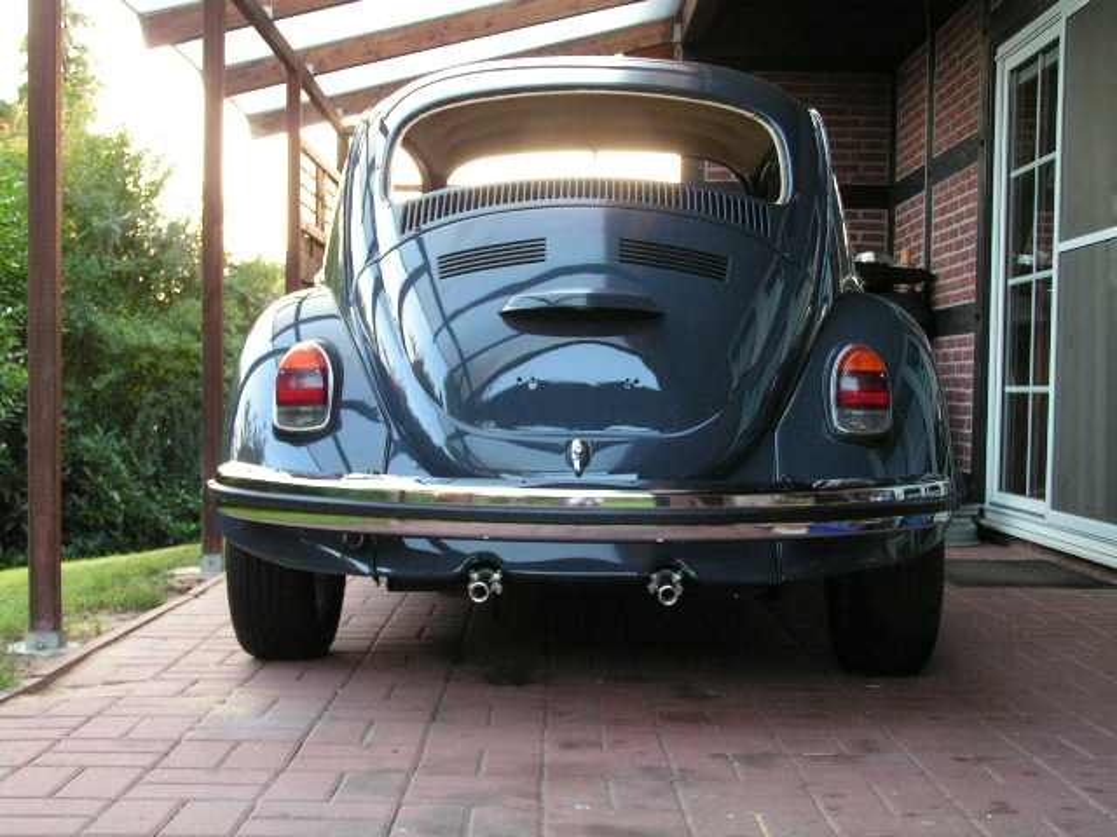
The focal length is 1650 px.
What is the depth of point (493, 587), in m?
3.04
